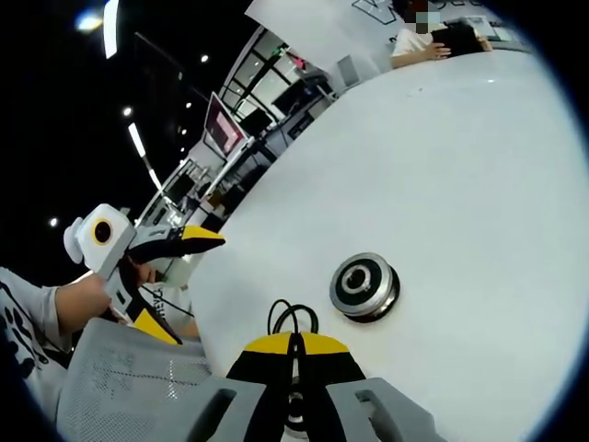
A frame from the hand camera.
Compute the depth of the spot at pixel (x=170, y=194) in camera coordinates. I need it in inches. 86.4
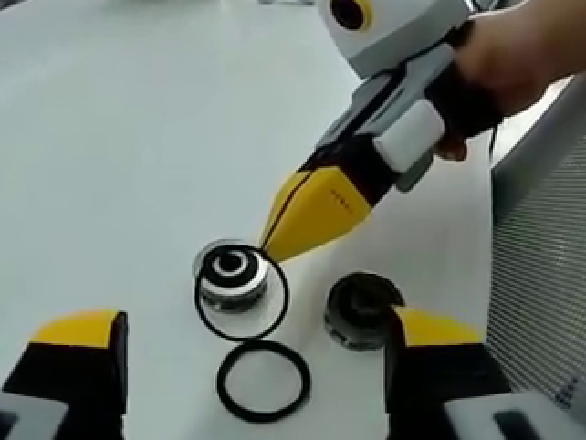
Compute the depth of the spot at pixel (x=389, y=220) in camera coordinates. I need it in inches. 10.8
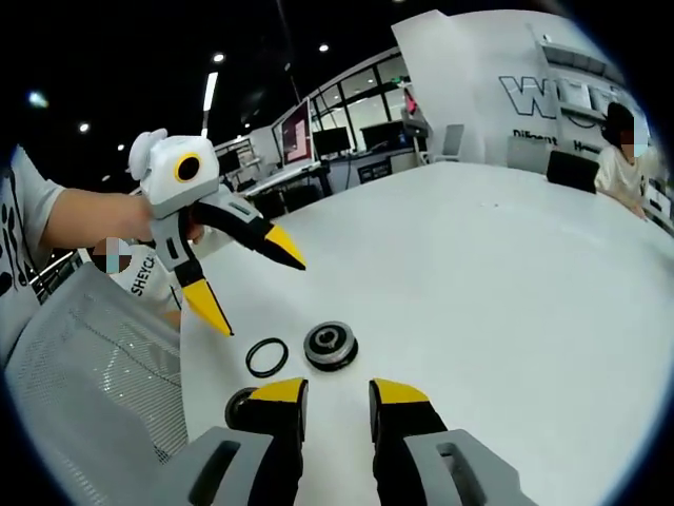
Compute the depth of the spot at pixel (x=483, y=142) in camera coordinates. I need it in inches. 47.1
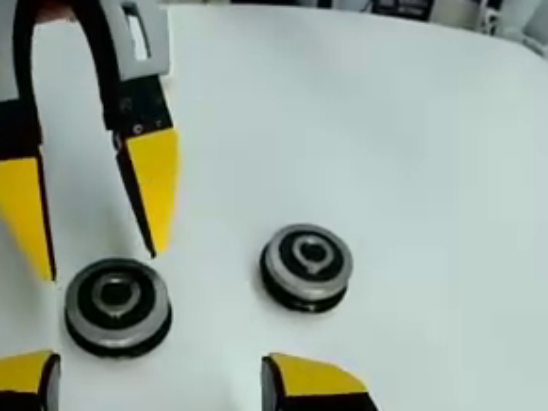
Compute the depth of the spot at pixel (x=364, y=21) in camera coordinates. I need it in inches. 22.4
